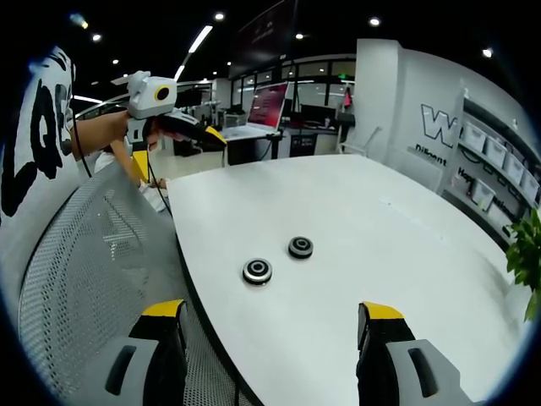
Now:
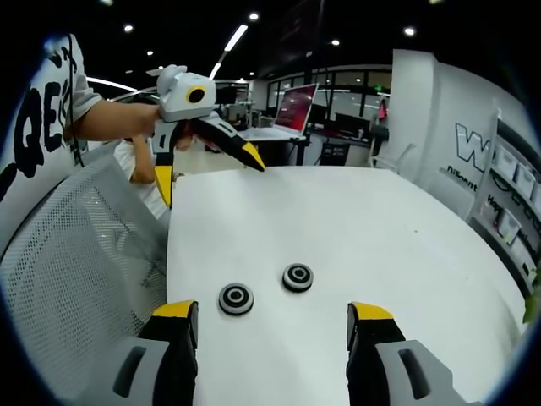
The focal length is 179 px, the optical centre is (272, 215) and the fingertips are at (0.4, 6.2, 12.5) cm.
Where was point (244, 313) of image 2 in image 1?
[265, 281]
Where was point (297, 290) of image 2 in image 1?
[302, 257]
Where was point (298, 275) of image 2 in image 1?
[301, 244]
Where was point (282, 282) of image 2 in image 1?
[288, 251]
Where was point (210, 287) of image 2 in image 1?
[229, 265]
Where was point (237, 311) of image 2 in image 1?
[260, 279]
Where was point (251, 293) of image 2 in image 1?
[269, 264]
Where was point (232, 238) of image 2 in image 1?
[232, 223]
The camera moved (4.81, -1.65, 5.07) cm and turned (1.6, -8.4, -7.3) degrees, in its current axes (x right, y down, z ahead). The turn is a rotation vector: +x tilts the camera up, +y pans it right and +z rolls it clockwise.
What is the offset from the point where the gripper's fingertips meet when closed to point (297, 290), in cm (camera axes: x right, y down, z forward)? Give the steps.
Same point in image 1: (302, 257)
Lens distortion: small
Without the rotation = (302, 257) rotated by (-1.6, 8.4, 7.3) degrees = (324, 269)
Shift in x = 324 − 297 = 27 px
Pixels from centre = 324 − 272 = 52 px
Depth = (focal length × move right − pixels from centre × move ahead) / shift = (179 × 4.81 − 52 × 5.07) / 27 = (860.99 − 263.64) / 27 = 597.35 / 27 = 22.1 cm
Right of the camera ≈ 3.4 cm
Down from the camera ≈ 9.9 cm
From the fingertips = (right, down, depth) − fingertips = (3.4, 9.9, 22.1) − (0.4, 6.2, 12.5) = (3.0, 3.7, 9.6) cm
Between the fingers? no
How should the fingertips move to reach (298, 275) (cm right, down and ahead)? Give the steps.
Same point in image 1: (301, 244)
Lens distortion: small
Without the rotation = (301, 244) rotated by (-1.6, 8.4, 7.3) degrees = (324, 256)
Shift in x = 324 − 298 = 26 px
Pixels from centre = 324 − 272 = 52 px
Depth = (focal length × move right − pixels from centre × move ahead) / shift = (179 × 4.81 − 52 × 5.07) / 26 = (860.99 − 263.64) / 26 = 597.35 / 26 = 23.0 cm
Right of the camera ≈ 3.6 cm
Down from the camera ≈ 8.0 cm
From the fingertips = (right, down, depth) − fingertips = (3.6, 8.0, 23.0) − (0.4, 6.2, 12.5) = (3.2, 1.8, 10.5) cm
Between the fingers? no
